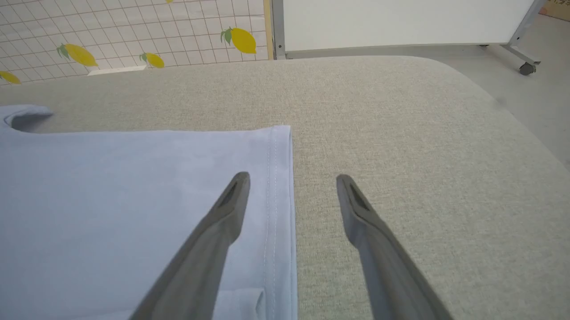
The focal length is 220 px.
**Question:** Say the depth of the spot at pixel (418,215).
**Answer:** The spot at pixel (418,215) sits about 0.172 metres away.

**Question:** Need the farther of the spot at pixel (157,98) and the spot at pixel (379,145) from the camera.
**Answer:** My answer is the spot at pixel (157,98).

**Question:** Please identify which of the spot at pixel (371,73) and the spot at pixel (195,18) is nearest the camera.
**Answer:** The spot at pixel (371,73) sits closer.

**Question:** What's the depth of the spot at pixel (344,152) in this frame?
**Answer:** Maybe 0.212 metres.

**Question:** Is the spot at pixel (145,240) more than 0.4 metres from where the picture was taken?
**Answer:** No

